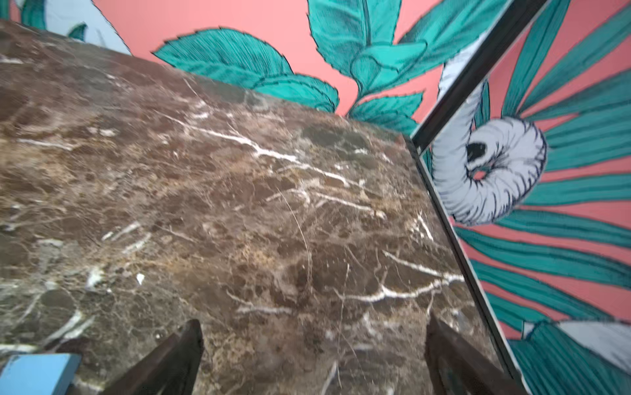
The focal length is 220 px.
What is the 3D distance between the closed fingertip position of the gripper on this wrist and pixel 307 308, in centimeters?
12.3

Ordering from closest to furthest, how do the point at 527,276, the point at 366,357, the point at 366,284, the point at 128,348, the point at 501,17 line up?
the point at 128,348 → the point at 366,357 → the point at 366,284 → the point at 527,276 → the point at 501,17

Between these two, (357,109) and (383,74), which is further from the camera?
(357,109)

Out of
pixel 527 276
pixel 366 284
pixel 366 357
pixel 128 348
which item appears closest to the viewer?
pixel 128 348

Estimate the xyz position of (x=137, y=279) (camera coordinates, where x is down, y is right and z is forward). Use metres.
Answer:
(0.059, -0.144, 0.183)

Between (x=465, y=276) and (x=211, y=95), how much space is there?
44.6 centimetres

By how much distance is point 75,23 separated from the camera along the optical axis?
1.145 ft

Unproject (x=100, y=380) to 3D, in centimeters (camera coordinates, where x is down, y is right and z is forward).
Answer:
(10.8, -13.8, 14.4)

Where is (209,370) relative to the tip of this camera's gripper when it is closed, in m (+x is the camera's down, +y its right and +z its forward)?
(0.065, -0.077, 0.068)

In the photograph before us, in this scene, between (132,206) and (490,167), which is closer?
(132,206)

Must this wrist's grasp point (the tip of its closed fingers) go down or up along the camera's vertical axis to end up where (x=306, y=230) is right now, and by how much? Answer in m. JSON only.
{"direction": "up", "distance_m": 0.020}

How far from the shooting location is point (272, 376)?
0.173 m

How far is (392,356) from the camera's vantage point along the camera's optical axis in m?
0.208

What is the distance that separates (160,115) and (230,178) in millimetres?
134

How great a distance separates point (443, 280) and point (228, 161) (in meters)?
0.308

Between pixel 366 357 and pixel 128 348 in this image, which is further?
pixel 366 357

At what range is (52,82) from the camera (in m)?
0.273

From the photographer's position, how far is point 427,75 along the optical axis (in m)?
0.435

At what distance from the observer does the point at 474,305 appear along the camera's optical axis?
0.270 m

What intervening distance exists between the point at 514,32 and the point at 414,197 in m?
0.290

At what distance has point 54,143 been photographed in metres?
0.229

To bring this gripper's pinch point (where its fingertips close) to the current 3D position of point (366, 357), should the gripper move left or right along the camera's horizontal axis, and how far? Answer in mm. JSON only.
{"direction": "right", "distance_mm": 49}

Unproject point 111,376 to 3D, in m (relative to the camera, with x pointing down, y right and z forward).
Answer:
(0.107, -0.134, 0.147)

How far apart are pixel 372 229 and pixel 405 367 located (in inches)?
5.49

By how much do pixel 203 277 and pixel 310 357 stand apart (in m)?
0.113

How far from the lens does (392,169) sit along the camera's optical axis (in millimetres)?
387

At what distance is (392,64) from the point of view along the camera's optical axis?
417 millimetres
